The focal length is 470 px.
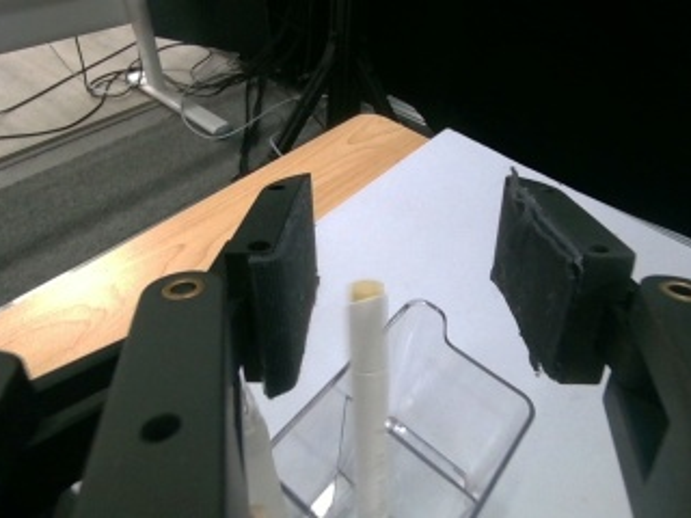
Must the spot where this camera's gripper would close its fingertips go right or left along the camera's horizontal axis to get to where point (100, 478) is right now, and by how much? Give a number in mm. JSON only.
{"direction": "left", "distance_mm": 36}

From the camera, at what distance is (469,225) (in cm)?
37.0

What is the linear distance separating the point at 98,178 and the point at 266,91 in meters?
0.71

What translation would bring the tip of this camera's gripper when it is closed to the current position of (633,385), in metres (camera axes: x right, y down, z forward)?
(0.037, 0.026, -0.031)

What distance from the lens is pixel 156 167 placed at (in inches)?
56.47

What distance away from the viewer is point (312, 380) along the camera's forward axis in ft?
0.88

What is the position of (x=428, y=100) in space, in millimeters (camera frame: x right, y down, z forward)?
(237, -449, 1311)

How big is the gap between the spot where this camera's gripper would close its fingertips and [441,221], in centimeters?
27.4

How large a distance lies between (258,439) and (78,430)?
0.06 m

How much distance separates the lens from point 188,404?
0.186ft

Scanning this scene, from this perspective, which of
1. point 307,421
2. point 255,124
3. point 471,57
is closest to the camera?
point 307,421

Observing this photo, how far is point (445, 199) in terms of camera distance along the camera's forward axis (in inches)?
15.40

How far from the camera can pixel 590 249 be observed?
0.269 ft

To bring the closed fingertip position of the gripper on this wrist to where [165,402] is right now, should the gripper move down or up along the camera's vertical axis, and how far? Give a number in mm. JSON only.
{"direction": "down", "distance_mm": 22}

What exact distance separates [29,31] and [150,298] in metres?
1.62

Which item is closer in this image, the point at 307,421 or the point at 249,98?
the point at 307,421

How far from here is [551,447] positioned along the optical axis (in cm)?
24.8

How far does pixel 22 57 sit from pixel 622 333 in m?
2.28

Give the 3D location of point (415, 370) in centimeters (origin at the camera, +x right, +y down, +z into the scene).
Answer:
(3.2, 5.0, 20.8)

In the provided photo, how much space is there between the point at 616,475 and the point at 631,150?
1003 millimetres

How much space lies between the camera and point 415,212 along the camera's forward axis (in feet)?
1.24

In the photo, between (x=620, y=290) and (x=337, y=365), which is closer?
(x=620, y=290)

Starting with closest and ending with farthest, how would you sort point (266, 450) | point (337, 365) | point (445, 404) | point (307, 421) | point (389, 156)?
1. point (266, 450)
2. point (307, 421)
3. point (445, 404)
4. point (337, 365)
5. point (389, 156)

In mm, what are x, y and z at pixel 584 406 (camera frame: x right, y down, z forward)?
(140, 87, 265)

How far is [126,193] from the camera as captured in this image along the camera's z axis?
4.408 ft

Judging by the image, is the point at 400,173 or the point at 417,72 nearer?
the point at 400,173

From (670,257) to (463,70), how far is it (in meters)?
0.97
